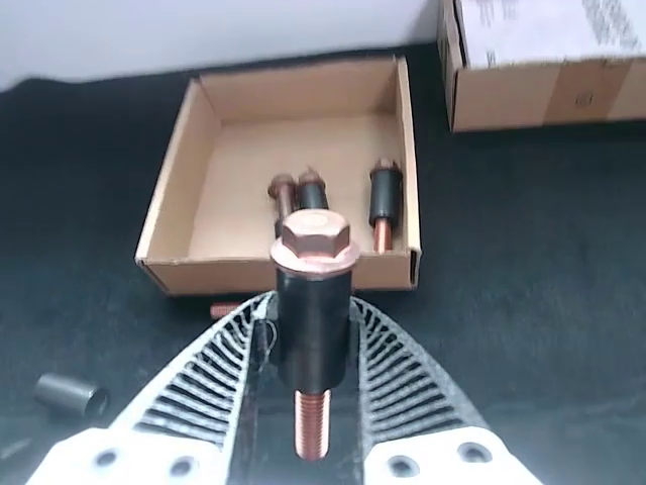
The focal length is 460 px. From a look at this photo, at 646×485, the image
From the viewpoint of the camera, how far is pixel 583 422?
209mm

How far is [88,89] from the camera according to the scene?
16.31 inches

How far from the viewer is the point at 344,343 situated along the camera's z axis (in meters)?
0.121

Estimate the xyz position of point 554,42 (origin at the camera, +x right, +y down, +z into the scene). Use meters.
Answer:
(0.151, -0.124, 0.295)

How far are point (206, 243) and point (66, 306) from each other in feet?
0.310

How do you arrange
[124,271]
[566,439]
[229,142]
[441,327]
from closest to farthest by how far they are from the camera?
[566,439], [441,327], [124,271], [229,142]

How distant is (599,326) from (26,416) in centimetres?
30.8

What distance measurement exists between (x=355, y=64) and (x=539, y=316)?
194mm

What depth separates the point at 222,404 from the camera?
0.089 meters

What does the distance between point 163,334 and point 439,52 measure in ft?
0.958

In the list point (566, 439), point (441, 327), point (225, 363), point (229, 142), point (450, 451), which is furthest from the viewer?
point (229, 142)

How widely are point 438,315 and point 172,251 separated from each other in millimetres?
157

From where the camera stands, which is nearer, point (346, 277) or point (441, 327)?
point (346, 277)

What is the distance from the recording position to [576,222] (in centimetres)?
26.7

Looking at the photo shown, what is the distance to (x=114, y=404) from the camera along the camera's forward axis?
0.250 meters

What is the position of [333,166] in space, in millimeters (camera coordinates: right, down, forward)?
(10, -48, 315)

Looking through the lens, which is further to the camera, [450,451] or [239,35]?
[239,35]

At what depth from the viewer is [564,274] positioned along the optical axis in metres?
0.251

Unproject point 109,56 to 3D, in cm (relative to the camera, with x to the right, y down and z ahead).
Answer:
(-18.2, -15.6, 40.1)

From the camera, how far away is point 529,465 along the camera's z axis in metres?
0.204

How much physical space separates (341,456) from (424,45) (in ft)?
1.021

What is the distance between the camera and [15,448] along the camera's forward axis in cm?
24.6
